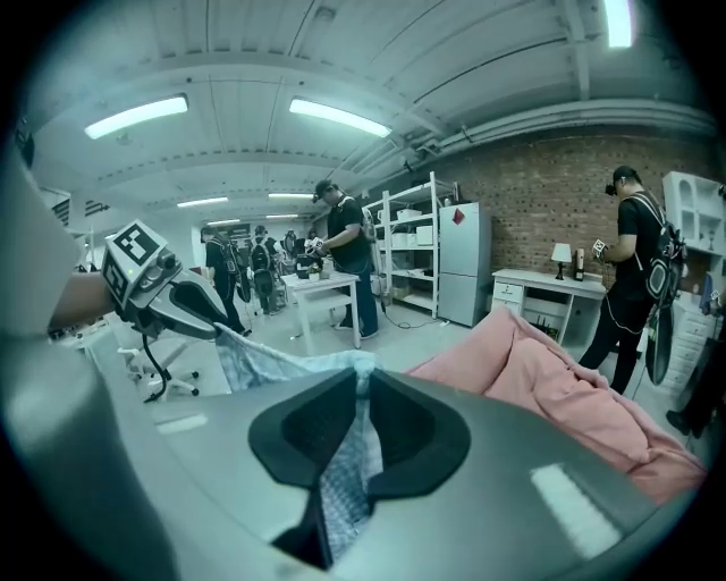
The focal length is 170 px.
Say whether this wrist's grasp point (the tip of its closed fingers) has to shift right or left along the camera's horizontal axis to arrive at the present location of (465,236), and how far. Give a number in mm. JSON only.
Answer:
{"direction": "right", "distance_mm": 1094}

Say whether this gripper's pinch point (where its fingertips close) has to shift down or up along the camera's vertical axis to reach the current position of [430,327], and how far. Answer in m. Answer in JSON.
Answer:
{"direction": "down", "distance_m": 0.482}

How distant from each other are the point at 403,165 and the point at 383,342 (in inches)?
99.44

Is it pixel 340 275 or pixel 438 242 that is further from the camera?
pixel 438 242

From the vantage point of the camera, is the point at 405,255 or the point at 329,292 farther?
the point at 405,255

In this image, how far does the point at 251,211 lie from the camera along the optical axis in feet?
14.840

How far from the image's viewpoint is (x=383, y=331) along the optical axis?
202.7 centimetres

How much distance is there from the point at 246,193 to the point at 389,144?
372.3 centimetres

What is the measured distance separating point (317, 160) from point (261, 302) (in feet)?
9.013

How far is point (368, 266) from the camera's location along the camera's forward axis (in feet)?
5.533

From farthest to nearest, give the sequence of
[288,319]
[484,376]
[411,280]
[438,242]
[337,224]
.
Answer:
[411,280]
[288,319]
[438,242]
[337,224]
[484,376]

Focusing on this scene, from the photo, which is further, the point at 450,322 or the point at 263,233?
the point at 263,233

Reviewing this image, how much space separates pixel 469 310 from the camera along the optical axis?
6.147 ft

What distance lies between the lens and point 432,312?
2.275 m

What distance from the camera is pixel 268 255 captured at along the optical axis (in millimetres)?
2595

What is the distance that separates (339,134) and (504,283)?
2.909m

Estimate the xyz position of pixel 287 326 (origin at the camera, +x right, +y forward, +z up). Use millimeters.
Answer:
(-1144, 2248, -585)

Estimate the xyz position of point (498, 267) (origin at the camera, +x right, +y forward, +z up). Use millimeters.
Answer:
(1720, 1950, 232)

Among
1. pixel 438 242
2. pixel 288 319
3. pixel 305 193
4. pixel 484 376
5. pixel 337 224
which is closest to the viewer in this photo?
pixel 484 376

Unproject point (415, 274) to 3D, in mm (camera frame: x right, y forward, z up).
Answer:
(683, 2435, 156)

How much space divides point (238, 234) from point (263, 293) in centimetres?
368.1

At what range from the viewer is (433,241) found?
2.046m

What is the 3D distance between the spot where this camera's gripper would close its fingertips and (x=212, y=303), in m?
0.236

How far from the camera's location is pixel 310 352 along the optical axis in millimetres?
1437

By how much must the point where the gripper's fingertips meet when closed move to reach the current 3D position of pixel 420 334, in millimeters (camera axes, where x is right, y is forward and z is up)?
(613, 1819, -528)

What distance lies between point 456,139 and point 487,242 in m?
1.395

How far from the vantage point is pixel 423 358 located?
149.9 centimetres
